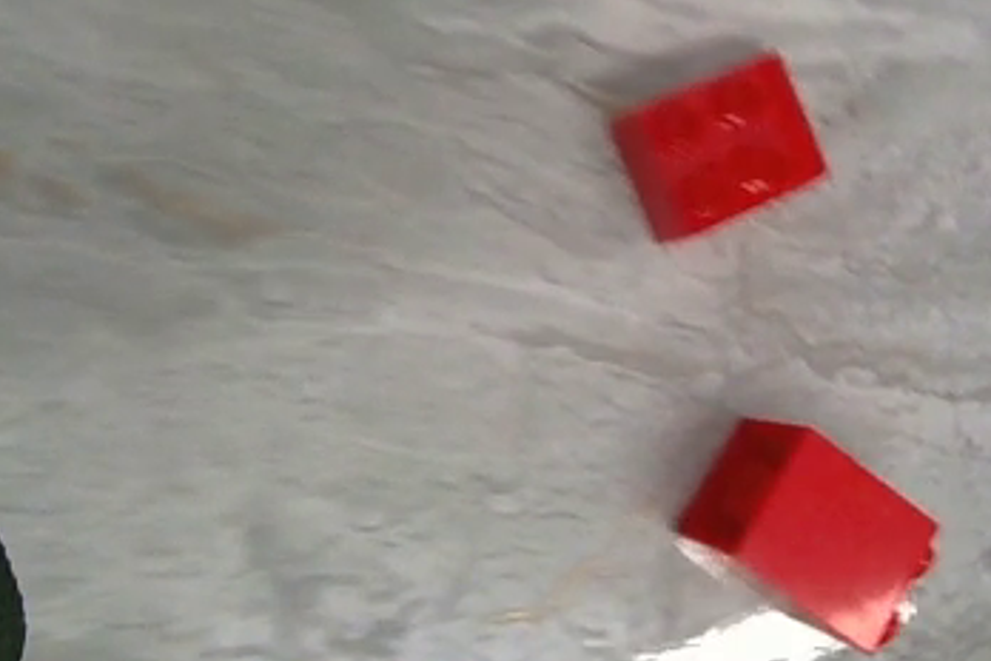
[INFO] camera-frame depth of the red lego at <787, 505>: 22.9 centimeters
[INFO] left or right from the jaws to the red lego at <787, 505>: right
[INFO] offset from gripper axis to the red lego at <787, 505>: 5.0 centimeters right, 8.7 centimeters down
